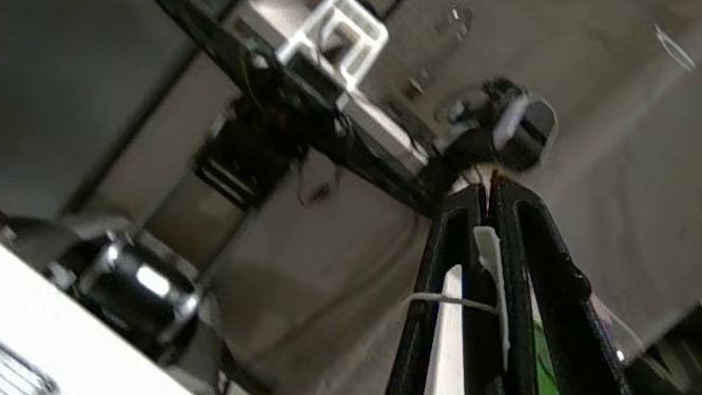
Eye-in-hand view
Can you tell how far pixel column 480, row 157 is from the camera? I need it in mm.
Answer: 1244 mm
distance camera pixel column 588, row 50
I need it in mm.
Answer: 1904 mm
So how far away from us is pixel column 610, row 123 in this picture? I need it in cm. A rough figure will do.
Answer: 157 cm
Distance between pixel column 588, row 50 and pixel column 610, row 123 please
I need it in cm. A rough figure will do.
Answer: 42 cm
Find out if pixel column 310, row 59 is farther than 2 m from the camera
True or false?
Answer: false
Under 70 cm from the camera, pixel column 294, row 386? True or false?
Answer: false
